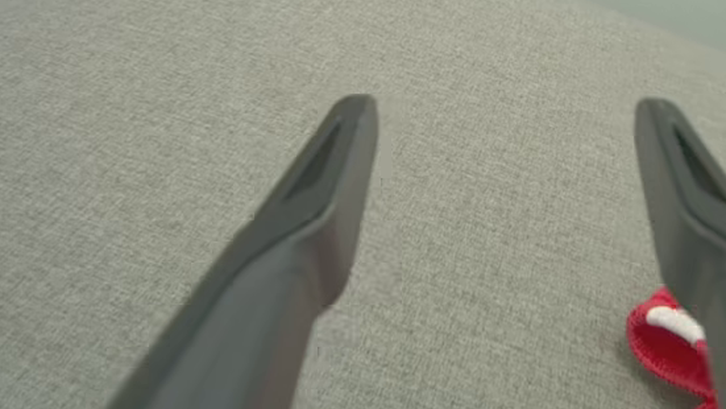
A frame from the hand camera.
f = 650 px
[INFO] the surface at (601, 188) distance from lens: 11 inches
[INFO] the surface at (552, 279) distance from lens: 9 inches
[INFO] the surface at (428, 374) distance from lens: 8 inches
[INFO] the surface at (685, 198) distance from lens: 3 inches
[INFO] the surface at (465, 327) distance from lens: 9 inches
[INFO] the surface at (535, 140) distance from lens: 11 inches
